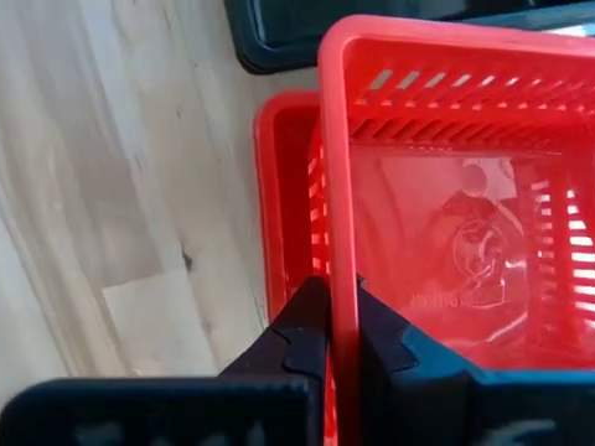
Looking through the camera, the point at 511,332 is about one hundred seventy-two millimetres away.
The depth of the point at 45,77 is one hundred eighty-seven millimetres.
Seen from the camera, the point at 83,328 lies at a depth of two hundred fifteen millimetres.
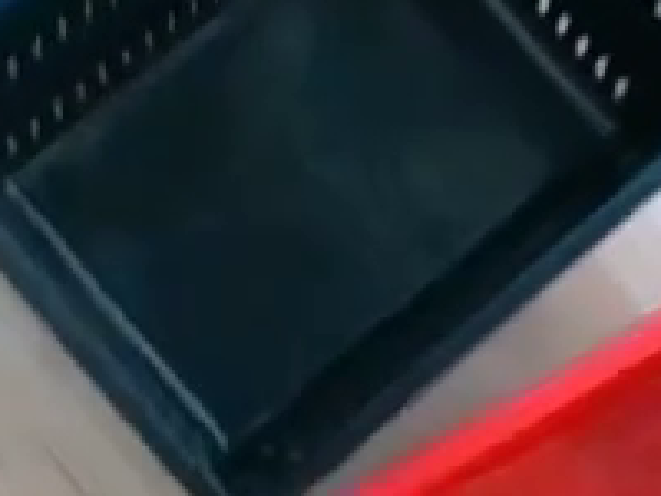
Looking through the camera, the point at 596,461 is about three hundred eleven millimetres away.
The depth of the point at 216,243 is three hundred millimetres.
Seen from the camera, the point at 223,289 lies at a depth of two hundred ninety-nine millimetres.
